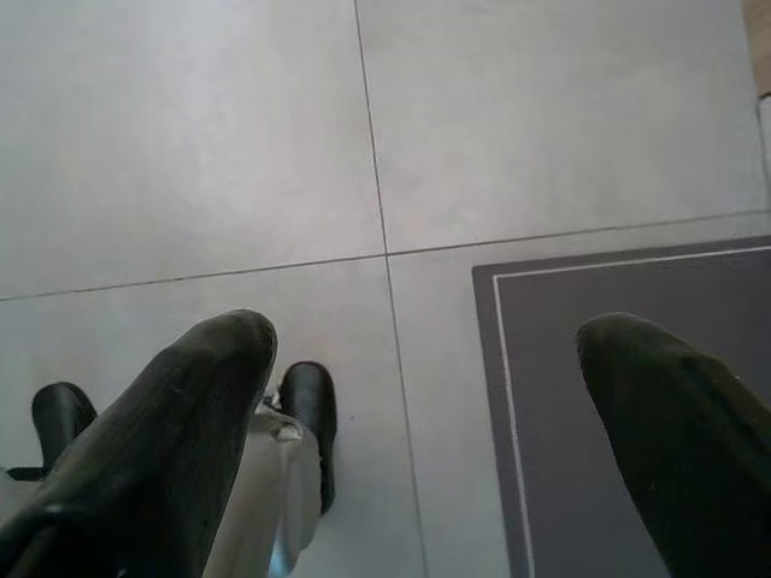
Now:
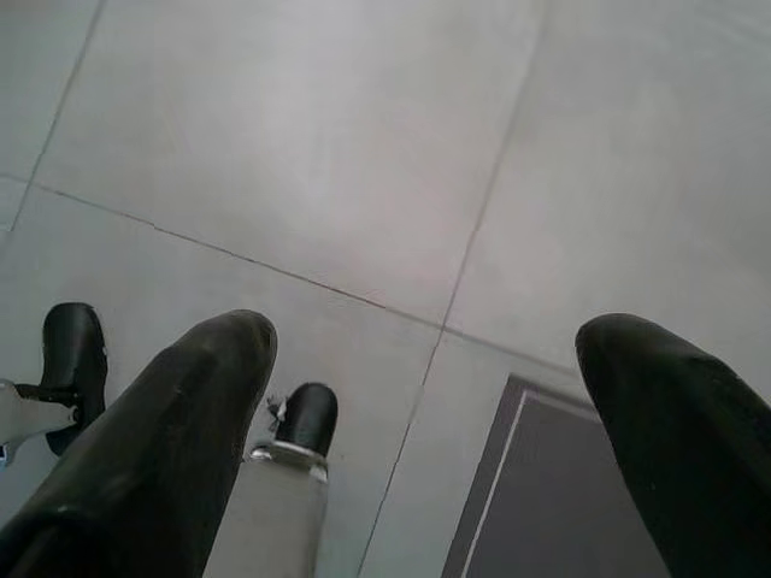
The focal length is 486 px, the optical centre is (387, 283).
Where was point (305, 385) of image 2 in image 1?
[290, 369]
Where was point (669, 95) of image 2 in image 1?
out of view
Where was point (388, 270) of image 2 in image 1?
[312, 226]
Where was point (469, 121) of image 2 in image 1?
[320, 57]
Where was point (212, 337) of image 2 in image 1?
on the gripper
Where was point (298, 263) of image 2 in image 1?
[228, 259]
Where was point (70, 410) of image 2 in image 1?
hidden
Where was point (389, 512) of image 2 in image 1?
[422, 448]
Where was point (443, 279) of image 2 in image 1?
[366, 210]
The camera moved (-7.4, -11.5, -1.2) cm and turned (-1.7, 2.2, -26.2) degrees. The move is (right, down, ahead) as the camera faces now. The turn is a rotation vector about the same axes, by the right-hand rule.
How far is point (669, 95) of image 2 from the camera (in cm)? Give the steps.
Match in image 1: out of view, so can't triangulate
Depth ≈ 65.2 cm
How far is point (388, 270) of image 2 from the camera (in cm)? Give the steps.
Match in image 1: (312, 226)
Lens distortion: small
Corrected for the turn = (312, 226) rotated by (1.7, -2.2, 26.2) degrees = (330, 180)
Parallax in y = 180 - 270 = -90 px
Pixels from centre = 180 - 283 = -103 px
Depth = (focal length · move down - pixels from centre · move ahead) / parallax = (486 · (-11.5) - (-103) · (-1.2)) / (-90) = (-5589 - 123.6) / (-90) = -5712.6 / (-90) = 63.5 cm
